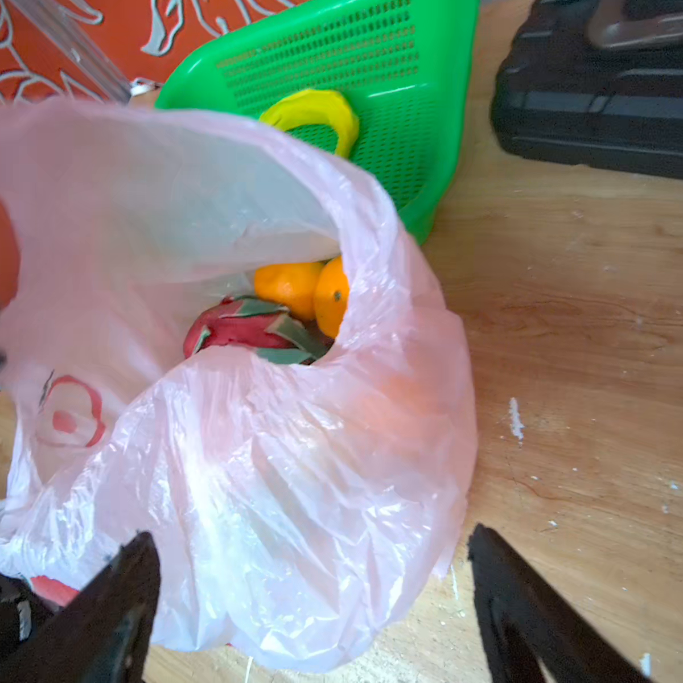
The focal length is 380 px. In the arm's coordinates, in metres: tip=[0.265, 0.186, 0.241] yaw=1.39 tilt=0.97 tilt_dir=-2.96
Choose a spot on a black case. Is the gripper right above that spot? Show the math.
Black case: pixel (669, 118)
Going straight down, the gripper lands at: (409, 530)
Gap right in the picture ≈ 0.173 m
Gap up in the picture ≈ 0.221 m
Picture right, in the arm's axes = (cos(yaw), sin(yaw)) = (cos(1.39), sin(1.39)) = (0.180, 0.984)
Picture up, in the arm's axes = (-sin(yaw), cos(yaw)) = (-0.984, 0.180)
Move = gap right * picture right + gap up * picture up = 0.173 * (0.180, 0.984) + 0.221 * (-0.984, 0.180) = (-0.186, 0.210) m
Goal = tip + move = (0.265, 0.186) + (-0.186, 0.210) = (0.079, 0.396) m
Distance to move = sqrt((-0.186)^2 + 0.210^2) = 0.281 m
Lined up (within 0.02 m)? 0.281 >= 0.02, so no
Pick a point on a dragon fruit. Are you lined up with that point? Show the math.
Dragon fruit: pixel (239, 331)
Going straight down, the gripper lands at: (409, 530)
Gap right in the picture ≈ -0.143 m
Gap up in the picture ≈ 0.139 m
Picture right, in the arm's axes = (cos(yaw), sin(yaw)) = (cos(1.39), sin(1.39)) = (0.180, 0.984)
Picture up, in the arm's axes = (-sin(yaw), cos(yaw)) = (-0.984, 0.180)
Move = gap right * picture right + gap up * picture up = -0.143 * (0.180, 0.984) + 0.139 * (-0.984, 0.180) = (-0.163, -0.116) m
Goal = tip + move = (0.265, 0.186) + (-0.163, -0.116) = (0.102, 0.070) m
Distance to move = sqrt((-0.163)^2 + (-0.116)^2) = 0.200 m
Lined up (within 0.02 m)? 0.200 >= 0.02, so no
